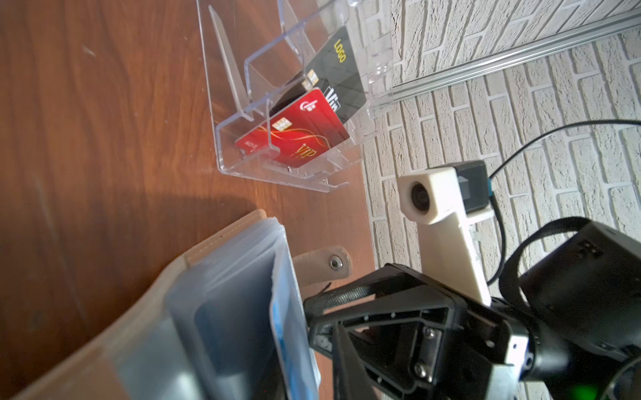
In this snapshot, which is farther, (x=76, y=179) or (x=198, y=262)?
(x=198, y=262)

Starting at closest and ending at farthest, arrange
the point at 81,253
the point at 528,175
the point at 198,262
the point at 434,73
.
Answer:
1. the point at 81,253
2. the point at 198,262
3. the point at 528,175
4. the point at 434,73

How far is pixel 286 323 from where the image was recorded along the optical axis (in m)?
0.088

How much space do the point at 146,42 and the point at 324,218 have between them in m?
0.206

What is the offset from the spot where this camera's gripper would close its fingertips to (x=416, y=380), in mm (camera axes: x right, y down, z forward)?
(58, 43, 33)

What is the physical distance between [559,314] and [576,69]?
2.602 feet

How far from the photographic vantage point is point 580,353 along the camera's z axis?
0.161 metres

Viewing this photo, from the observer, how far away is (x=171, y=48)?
0.101m

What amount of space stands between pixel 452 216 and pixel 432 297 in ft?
0.159

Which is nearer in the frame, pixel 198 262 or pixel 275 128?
pixel 198 262

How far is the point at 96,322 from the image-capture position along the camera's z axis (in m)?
0.062

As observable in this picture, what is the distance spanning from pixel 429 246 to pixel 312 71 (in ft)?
0.431

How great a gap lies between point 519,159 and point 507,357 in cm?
70.5

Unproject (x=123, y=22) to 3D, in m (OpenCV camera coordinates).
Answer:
(-0.071, -0.064, 0.083)

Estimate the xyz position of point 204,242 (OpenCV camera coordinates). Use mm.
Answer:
(-48, 15, 98)

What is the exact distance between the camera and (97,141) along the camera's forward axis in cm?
7.0

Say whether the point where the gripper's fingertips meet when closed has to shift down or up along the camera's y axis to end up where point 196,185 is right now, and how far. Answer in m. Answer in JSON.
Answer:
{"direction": "up", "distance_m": 0.059}

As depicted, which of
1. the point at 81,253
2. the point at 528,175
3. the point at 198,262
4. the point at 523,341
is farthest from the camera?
the point at 528,175

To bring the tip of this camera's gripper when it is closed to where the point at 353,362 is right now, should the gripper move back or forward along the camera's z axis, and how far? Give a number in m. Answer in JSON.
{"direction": "back", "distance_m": 0.023}

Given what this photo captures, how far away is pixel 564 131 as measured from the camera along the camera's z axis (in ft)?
1.918

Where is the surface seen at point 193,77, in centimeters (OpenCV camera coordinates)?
(-6.0, -5.9, 11.1)

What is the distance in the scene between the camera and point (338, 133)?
0.167 m

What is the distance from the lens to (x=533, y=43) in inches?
23.70

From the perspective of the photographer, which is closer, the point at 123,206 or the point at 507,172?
the point at 123,206

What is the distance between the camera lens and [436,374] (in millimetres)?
128

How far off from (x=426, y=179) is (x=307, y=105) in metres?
0.083

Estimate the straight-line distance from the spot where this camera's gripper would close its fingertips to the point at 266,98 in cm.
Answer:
10.2
